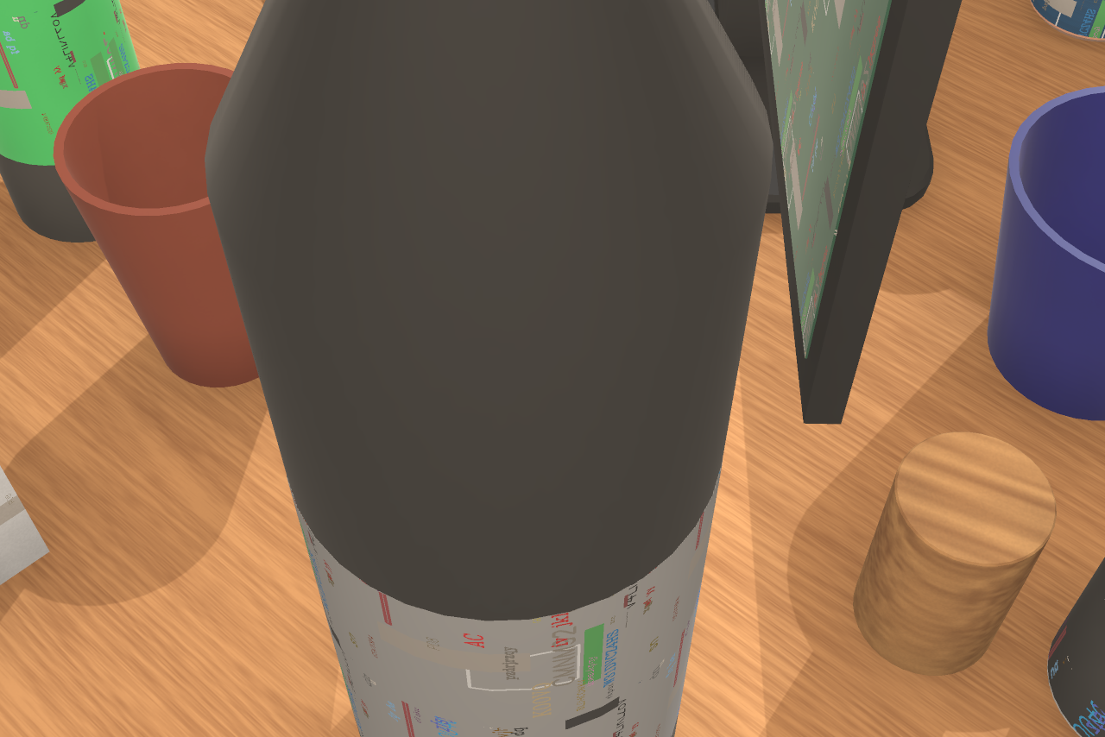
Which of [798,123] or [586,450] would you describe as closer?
[586,450]

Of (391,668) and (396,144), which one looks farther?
(391,668)

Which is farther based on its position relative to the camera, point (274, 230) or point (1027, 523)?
point (1027, 523)

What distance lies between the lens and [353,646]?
0.940 ft

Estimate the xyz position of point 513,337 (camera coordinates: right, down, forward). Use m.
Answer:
(-0.005, -0.004, 0.185)

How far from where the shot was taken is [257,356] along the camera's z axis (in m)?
0.223

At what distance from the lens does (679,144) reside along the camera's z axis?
0.610 feet

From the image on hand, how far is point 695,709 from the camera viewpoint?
1.316 ft

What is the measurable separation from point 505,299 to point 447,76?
0.031 meters

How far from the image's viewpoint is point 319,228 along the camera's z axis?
7.29 inches

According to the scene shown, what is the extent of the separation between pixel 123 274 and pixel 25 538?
3.42 inches

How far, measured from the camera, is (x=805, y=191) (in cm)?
29.3

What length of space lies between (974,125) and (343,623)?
0.379 m

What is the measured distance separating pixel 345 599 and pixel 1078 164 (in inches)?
12.42

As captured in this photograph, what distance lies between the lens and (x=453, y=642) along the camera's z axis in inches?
10.08

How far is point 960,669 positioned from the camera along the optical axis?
407 mm

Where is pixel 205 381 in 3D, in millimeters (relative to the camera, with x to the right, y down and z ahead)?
(-120, 5, 471)

